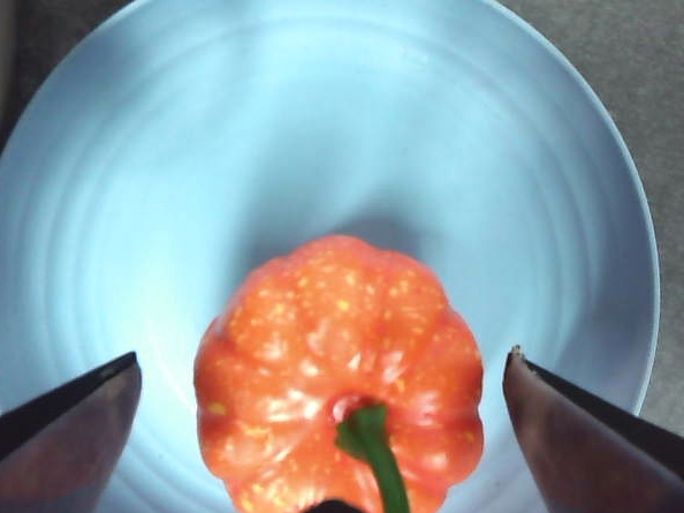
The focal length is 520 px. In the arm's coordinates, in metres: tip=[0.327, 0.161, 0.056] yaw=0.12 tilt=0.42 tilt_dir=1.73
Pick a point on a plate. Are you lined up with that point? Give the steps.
Plate: pixel (219, 129)
Going straight down, the gripper lands at: (324, 366)
Error right in the image ~ -0.037 m
Error up in the image ~ 0.073 m
Image right, in the arm's axes = (cos(yaw), sin(yaw)) = (cos(0.12), sin(0.12)) = (0.993, 0.120)
Image up, in the arm's axes = (-sin(yaw), cos(yaw)) = (-0.120, 0.993)
Move = error right * image right + error up * image up = -0.037 * (0.993, 0.120) + 0.073 * (-0.120, 0.993) = (-0.046, 0.068) m
New position = tip + move = (0.327, 0.161) + (-0.046, 0.068) = (0.281, 0.229) m
Length of the move = sqrt((-0.046)**2 + 0.068**2) = 0.082 m
Lined up (within 0.02 m)? 0.082 >= 0.02, so no
